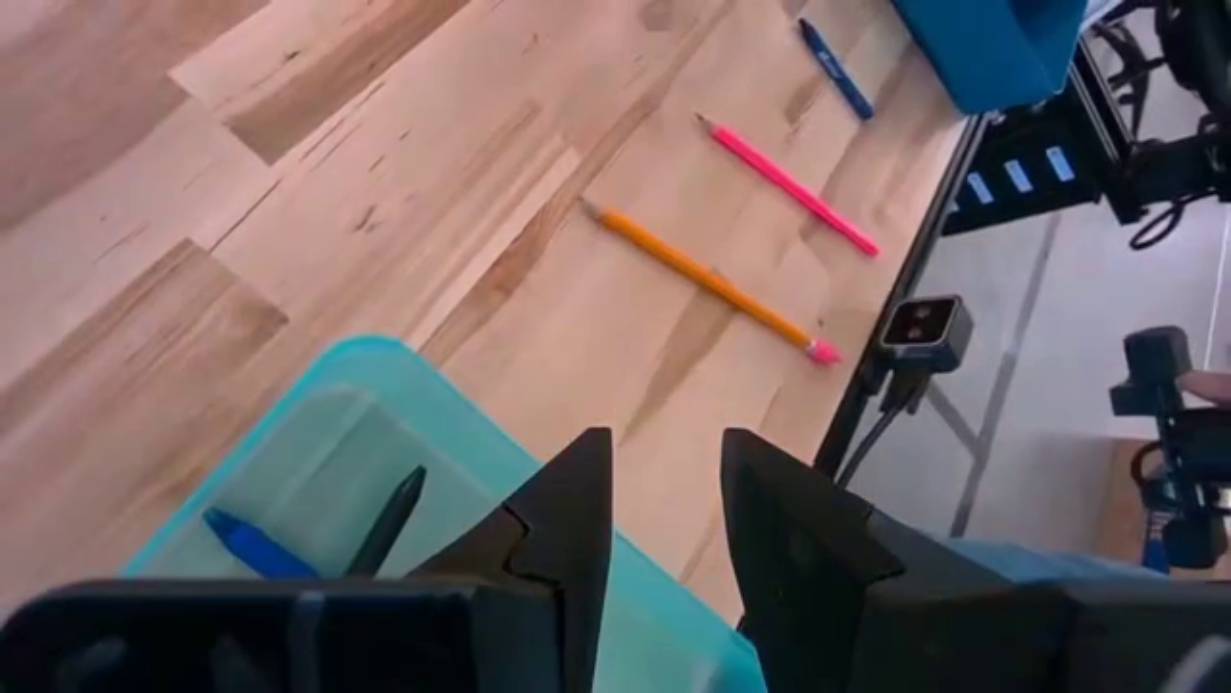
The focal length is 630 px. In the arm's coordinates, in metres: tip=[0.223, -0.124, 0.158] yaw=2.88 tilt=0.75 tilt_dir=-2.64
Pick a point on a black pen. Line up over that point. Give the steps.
Black pen: at (399, 507)
Spot straight below the gripper: (405, 450)
Offset right in the picture: about -0.001 m
Offset up in the picture: about -0.022 m
Picture right, in the arm's axes = (cos(yaw), sin(yaw)) = (cos(2.88), sin(2.88)) = (-0.966, 0.259)
Picture up, in the arm's axes = (-sin(yaw), cos(yaw)) = (-0.259, -0.966)
Move = offset right * picture right + offset up * picture up = -0.001 * (-0.966, 0.259) + (-0.022) * (-0.259, -0.966) = (0.007, 0.021) m
Goal = tip + move = (0.223, -0.124) + (0.007, 0.021) = (0.230, -0.103) m
Length of the move = sqrt(0.007^2 + 0.021^2) = 0.022 m
Already lined up (within 0.02 m)? 0.022 >= 0.02, so no
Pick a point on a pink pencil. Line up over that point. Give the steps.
Pink pencil: at (720, 133)
Spot straight below the gripper: (405, 450)
Offset right in the picture: about 0.174 m
Offset up in the picture: about 0.186 m
Picture right, in the arm's axes = (cos(yaw), sin(yaw)) = (cos(2.88), sin(2.88)) = (-0.966, 0.259)
Picture up, in the arm's axes = (-sin(yaw), cos(yaw)) = (-0.259, -0.966)
Move = offset right * picture right + offset up * picture up = 0.174 * (-0.966, 0.259) + 0.186 * (-0.259, -0.966) = (-0.216, -0.135) m
Goal = tip + move = (0.223, -0.124) + (-0.216, -0.135) = (0.007, -0.259) m
Length of the move = sqrt((-0.216)^2 + (-0.135)^2) = 0.255 m
Already lined up (within 0.02 m)? 0.255 >= 0.02, so no
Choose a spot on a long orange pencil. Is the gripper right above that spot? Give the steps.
Long orange pencil: at (612, 220)
Spot straight below the gripper: (405, 450)
Offset right in the picture: about 0.098 m
Offset up in the picture: about 0.116 m
Picture right, in the arm's axes = (cos(yaw), sin(yaw)) = (cos(2.88), sin(2.88)) = (-0.966, 0.259)
Picture up, in the arm's axes = (-sin(yaw), cos(yaw)) = (-0.259, -0.966)
Move = offset right * picture right + offset up * picture up = 0.098 * (-0.966, 0.259) + 0.116 * (-0.259, -0.966) = (-0.125, -0.087) m
Goal = tip + move = (0.223, -0.124) + (-0.125, -0.087) = (0.098, -0.211) m
Length of the move = sqrt((-0.125)^2 + (-0.087)^2) = 0.152 m
Lined up (within 0.02 m)? 0.152 >= 0.02, so no
